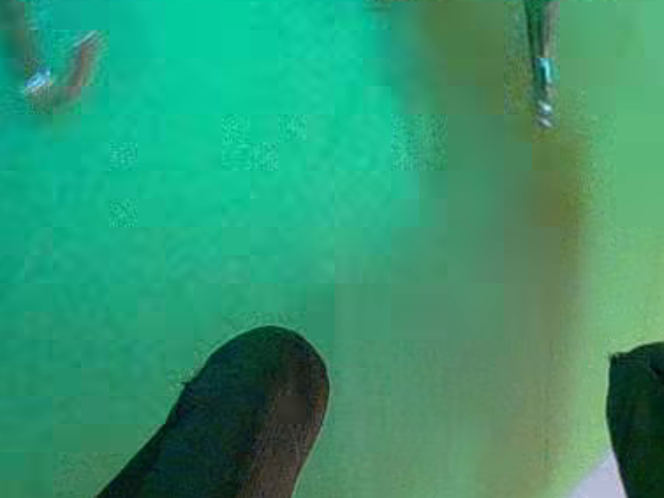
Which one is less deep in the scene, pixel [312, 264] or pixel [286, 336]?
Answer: pixel [286, 336]
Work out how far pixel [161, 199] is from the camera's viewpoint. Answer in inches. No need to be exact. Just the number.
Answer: 6
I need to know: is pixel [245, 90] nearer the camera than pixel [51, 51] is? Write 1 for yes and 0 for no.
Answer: 0
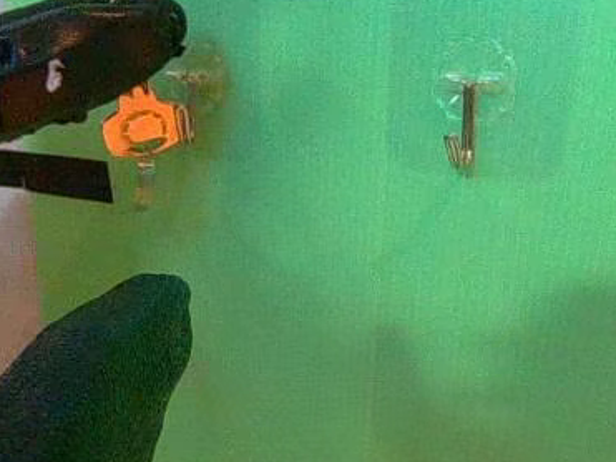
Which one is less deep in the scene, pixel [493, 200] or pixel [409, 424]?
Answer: pixel [493, 200]
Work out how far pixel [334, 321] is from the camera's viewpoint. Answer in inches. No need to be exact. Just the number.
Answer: 10
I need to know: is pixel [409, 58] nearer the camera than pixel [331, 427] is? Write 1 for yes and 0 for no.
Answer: 1
